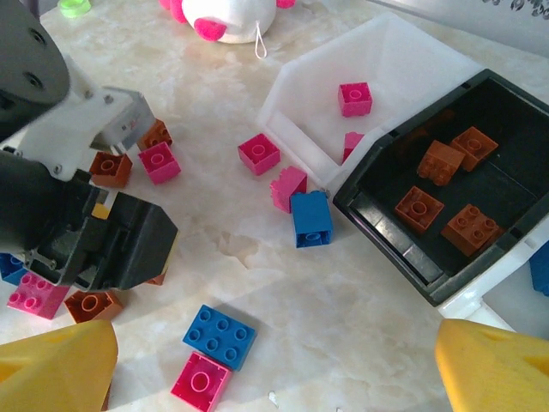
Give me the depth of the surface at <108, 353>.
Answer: 3.5 in, roughly.
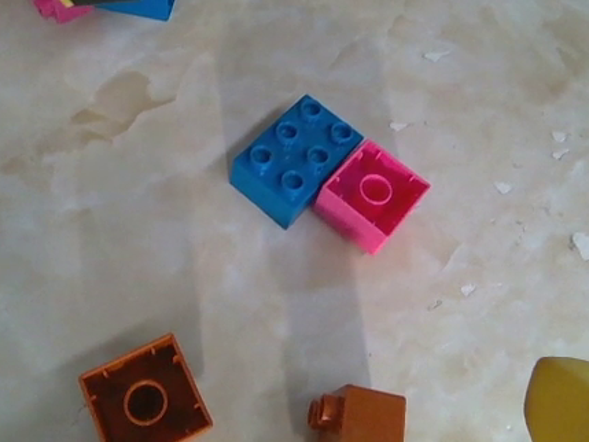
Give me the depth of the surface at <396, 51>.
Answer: 10.9 in, roughly.
